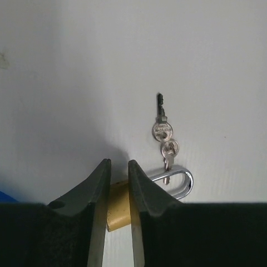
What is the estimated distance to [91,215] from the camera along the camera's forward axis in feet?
0.209

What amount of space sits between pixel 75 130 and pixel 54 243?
0.341ft

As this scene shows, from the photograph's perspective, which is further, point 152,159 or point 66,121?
point 152,159

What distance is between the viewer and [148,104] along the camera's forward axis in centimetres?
15.3

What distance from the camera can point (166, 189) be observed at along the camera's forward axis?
165 mm

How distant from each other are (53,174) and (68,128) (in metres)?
0.032

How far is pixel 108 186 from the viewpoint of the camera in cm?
12.7

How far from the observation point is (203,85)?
0.541 feet

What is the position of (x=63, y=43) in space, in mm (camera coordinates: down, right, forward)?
(-55, -43, 131)

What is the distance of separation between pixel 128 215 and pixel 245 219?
12.2 cm

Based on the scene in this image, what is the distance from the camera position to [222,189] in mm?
182

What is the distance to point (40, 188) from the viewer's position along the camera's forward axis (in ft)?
0.448

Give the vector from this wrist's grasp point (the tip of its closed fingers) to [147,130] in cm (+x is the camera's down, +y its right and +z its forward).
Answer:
(-2.3, 2.0, 0.6)

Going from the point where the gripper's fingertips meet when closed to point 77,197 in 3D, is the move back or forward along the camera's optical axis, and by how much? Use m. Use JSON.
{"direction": "back", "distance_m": 0.068}

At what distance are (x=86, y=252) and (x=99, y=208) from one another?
2.2 cm

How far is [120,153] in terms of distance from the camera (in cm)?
15.1

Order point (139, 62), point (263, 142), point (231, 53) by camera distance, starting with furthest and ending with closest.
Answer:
1. point (263, 142)
2. point (231, 53)
3. point (139, 62)

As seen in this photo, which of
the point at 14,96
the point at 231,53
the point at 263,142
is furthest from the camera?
the point at 263,142

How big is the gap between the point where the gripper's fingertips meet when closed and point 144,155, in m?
0.021

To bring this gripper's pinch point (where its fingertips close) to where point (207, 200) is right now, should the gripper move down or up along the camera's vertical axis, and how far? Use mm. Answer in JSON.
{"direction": "down", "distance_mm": 34}

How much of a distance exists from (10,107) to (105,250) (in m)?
0.118

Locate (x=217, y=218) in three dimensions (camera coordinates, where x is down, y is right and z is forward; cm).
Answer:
(1.3, 1.3, 3.4)

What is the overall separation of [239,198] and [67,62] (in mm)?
175

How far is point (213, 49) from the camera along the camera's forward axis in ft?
0.539

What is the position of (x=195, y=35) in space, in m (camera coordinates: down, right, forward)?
(-0.071, 0.045, 0.158)

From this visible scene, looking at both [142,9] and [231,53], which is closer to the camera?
[142,9]
